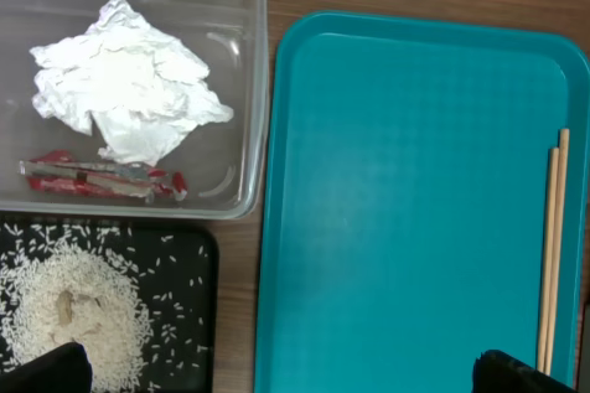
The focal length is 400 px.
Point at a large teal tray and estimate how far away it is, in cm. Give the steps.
Position in the image: (424, 105)
Edges: (265, 226), (581, 250)
Apparent size = sqrt((581 - 265)^2 + (250 - 226)^2) = 317 px
True size: about 30.4 cm
Depth = focal length * true size / apparent size = 400 * 30.4 / 317 = 38.4 cm
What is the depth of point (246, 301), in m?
0.37
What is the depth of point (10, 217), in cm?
35.4
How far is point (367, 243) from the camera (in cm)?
38.0
